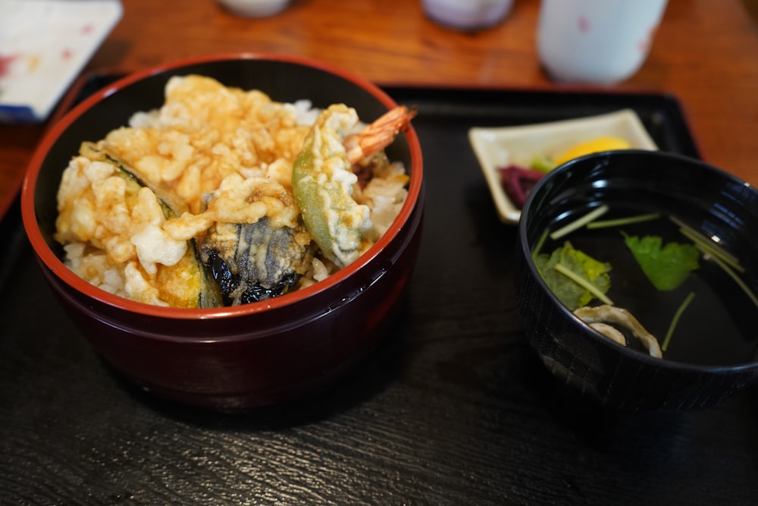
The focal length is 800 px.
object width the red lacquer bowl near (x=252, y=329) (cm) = 14.6
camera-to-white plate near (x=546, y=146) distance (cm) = 42.0
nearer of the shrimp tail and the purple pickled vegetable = shrimp tail
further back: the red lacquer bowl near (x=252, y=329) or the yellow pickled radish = yellow pickled radish
